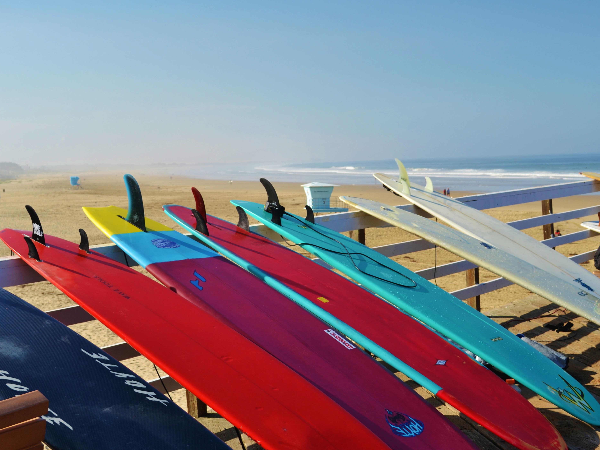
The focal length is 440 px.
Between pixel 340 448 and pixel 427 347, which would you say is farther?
pixel 427 347

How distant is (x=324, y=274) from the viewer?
239cm

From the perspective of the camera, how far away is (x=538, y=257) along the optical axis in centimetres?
295

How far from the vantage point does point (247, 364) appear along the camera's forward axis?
5.08 feet

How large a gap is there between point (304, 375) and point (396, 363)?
413mm

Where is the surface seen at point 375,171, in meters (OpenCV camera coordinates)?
(9.27, -6.60, 54.17)

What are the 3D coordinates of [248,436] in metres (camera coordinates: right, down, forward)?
(-0.17, 0.70, 1.46)

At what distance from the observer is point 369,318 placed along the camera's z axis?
6.86ft

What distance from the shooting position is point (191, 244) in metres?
2.41

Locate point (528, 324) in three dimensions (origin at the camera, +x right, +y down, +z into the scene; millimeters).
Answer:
(1591, 694, 3053)

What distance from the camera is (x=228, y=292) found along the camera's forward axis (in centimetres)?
205

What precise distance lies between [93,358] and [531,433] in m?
1.59

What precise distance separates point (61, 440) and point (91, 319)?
2.53ft

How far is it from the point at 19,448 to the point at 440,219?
2.83m

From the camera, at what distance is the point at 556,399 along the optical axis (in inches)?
70.9

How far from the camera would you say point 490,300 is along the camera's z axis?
5071mm

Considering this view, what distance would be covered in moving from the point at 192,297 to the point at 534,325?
2391 mm

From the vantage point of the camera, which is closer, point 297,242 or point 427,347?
point 427,347

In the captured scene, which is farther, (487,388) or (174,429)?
(487,388)

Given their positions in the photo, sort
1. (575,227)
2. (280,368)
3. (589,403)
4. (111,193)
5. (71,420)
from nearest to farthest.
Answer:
1. (71,420)
2. (280,368)
3. (589,403)
4. (575,227)
5. (111,193)

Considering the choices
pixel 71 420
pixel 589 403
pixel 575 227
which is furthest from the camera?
pixel 575 227

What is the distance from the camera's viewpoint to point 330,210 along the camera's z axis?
1215 cm

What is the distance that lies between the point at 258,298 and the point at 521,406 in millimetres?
1187
